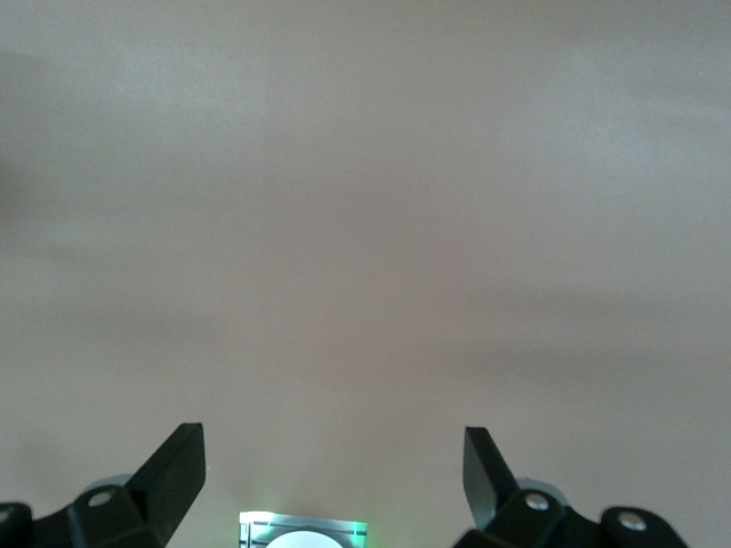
* **spatial distance the surface at (588, 153) to the surface at (72, 34):** 63.4 cm
* **the surface at (362, 194) vs the surface at (331, 523) farther:** the surface at (331, 523)
* **3D dist the surface at (248, 178) to the surface at (331, 523):** 52.0 cm
